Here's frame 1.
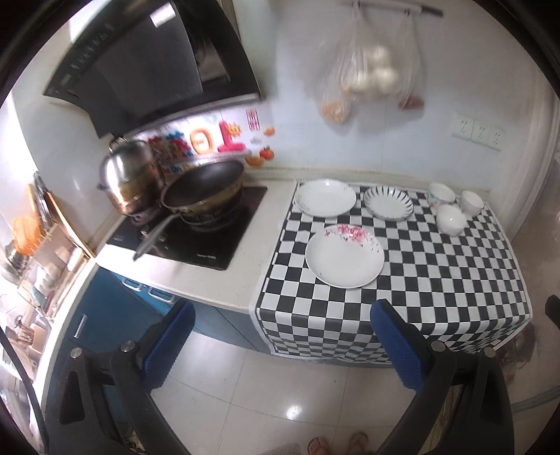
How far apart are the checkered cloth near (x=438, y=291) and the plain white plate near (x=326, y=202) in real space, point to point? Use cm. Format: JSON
{"estimate_cm": 47}

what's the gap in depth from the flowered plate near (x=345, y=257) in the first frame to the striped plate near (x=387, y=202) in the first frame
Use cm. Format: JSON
{"estimate_cm": 13}

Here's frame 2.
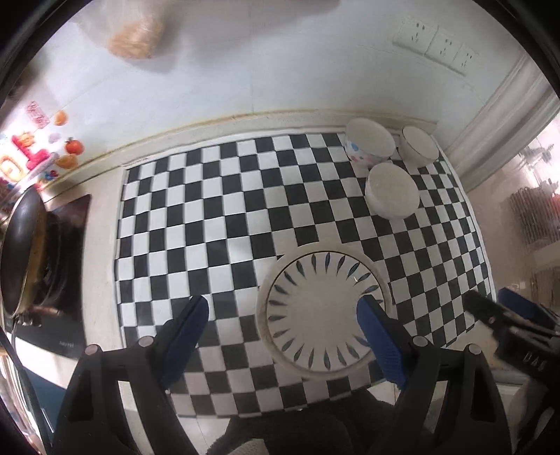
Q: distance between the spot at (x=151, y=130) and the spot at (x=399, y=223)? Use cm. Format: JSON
{"estimate_cm": 57}

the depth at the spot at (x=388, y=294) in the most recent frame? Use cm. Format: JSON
{"estimate_cm": 30}

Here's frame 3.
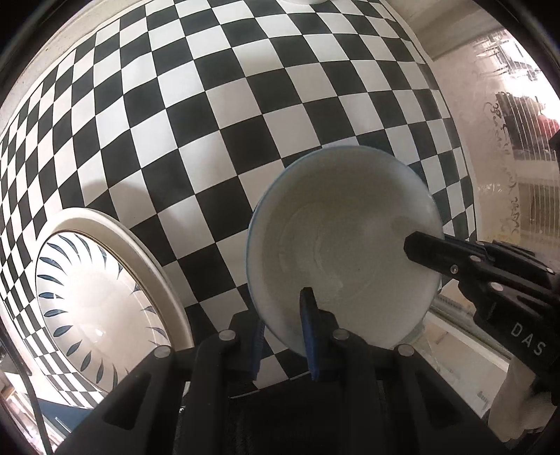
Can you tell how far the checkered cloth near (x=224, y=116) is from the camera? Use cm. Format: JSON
{"estimate_cm": 15}

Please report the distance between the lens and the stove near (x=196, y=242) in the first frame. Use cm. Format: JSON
{"estimate_cm": 68}

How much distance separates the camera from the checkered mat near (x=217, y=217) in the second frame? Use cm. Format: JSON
{"estimate_cm": 37}

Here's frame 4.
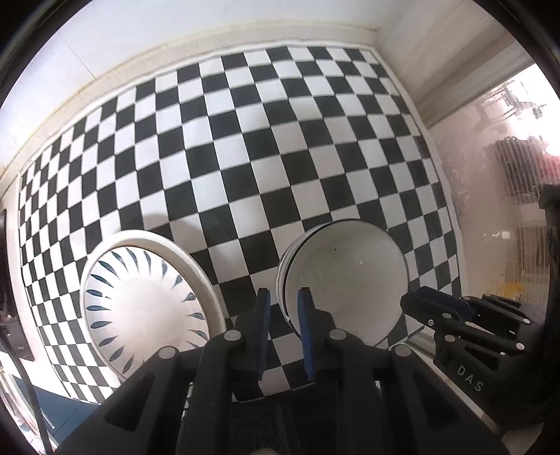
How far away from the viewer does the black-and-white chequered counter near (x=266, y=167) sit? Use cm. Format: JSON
{"estimate_cm": 26}

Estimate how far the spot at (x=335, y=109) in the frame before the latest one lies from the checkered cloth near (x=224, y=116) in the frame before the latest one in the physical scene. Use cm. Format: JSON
{"estimate_cm": 10}

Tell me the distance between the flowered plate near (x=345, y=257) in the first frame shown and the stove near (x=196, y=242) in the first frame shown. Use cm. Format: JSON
{"estimate_cm": 47}

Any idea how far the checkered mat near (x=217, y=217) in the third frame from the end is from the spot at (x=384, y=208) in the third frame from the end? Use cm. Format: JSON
{"estimate_cm": 30}

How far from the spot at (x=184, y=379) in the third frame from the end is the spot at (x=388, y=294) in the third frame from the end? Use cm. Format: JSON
{"estimate_cm": 37}

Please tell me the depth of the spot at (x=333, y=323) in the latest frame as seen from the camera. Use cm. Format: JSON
{"estimate_cm": 9}

